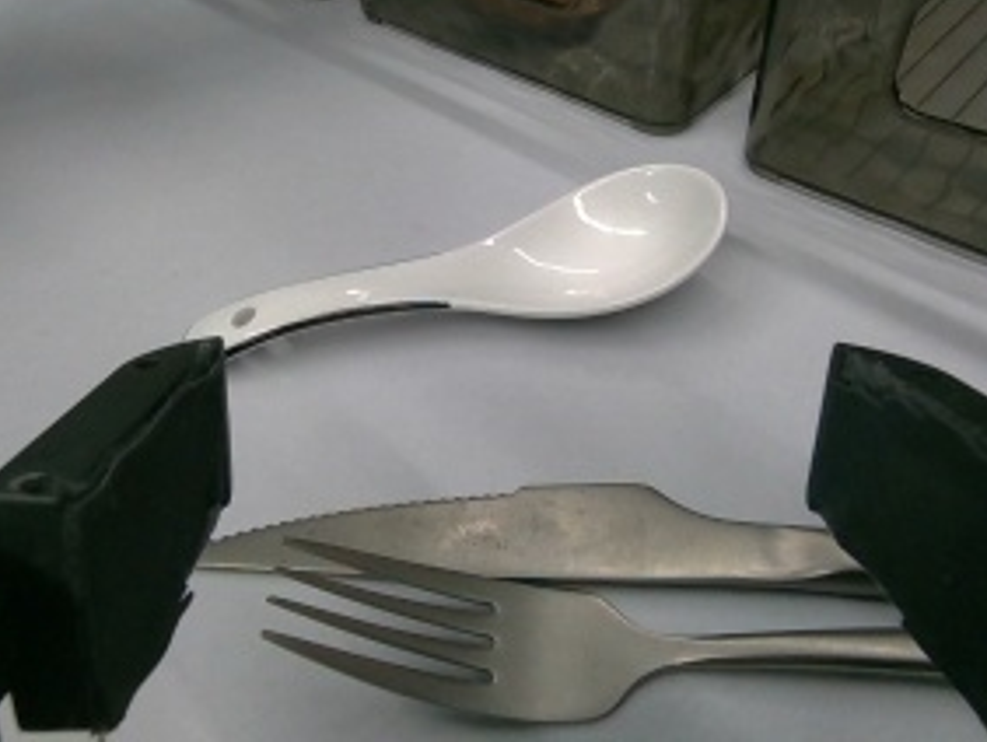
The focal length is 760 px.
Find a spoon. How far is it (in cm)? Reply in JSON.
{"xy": [610, 243], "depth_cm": 18.3}
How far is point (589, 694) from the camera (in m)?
0.124
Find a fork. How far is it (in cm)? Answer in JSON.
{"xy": [551, 652], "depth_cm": 13.0}
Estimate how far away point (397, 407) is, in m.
0.171
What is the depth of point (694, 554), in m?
0.138
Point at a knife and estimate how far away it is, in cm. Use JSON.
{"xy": [544, 533], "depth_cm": 14.5}
